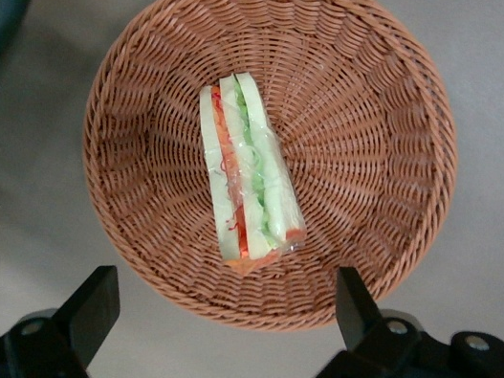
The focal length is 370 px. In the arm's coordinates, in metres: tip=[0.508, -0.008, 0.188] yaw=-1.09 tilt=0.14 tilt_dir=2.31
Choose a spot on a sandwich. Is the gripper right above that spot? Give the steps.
Sandwich: pixel (256, 210)
Spot straight below the gripper: (252, 215)
Gap right in the image ≈ 0.002 m
Gap up in the image ≈ 0.001 m
Image right, in the arm's axes = (cos(yaw), sin(yaw)) = (cos(-1.09), sin(-1.09)) = (0.462, -0.887)
Image up, in the arm's axes = (-sin(yaw), cos(yaw)) = (0.887, 0.462)
Move = gap right * image right + gap up * image up = 0.002 * (0.462, -0.887) + 0.001 * (0.887, 0.462) = (0.002, -0.001) m
New position = tip + move = (0.508, -0.008) + (0.002, -0.001) = (0.510, -0.009) m
Distance to move = sqrt(0.002^2 + (-0.001)^2) = 0.002 m
Lined up (within 0.02 m)? 0.002 < 0.02, so yes
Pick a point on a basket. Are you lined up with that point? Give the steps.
Basket: pixel (354, 95)
Spot straight below the gripper: (252, 215)
Gap right in the image ≈ 0.071 m
Gap up in the image ≈ 0.068 m
Image right, in the arm's axes = (cos(yaw), sin(yaw)) = (cos(-1.09), sin(-1.09)) = (0.462, -0.887)
Image up, in the arm's axes = (-sin(yaw), cos(yaw)) = (0.887, 0.462)
Move = gap right * image right + gap up * image up = 0.071 * (0.462, -0.887) + 0.068 * (0.887, 0.462) = (0.093, -0.032) m
New position = tip + move = (0.508, -0.008) + (0.093, -0.032) = (0.601, -0.040) m
Distance to move = sqrt(0.093^2 + (-0.032)^2) = 0.098 m
Lined up (within 0.02 m)? 0.098 >= 0.02, so no
